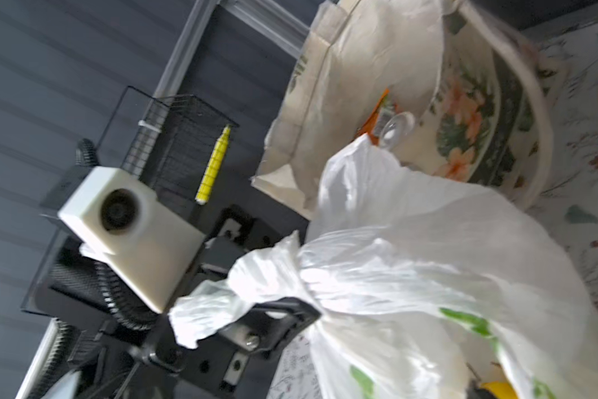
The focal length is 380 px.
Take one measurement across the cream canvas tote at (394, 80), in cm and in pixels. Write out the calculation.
True size ≈ 26.6 cm
Edges: (286, 86), (536, 74)
Size in pixels = √((536 - 286)² + (86 - 74)²) = 250 px
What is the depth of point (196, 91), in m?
0.697
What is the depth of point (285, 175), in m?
0.377
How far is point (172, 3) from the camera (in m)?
0.675
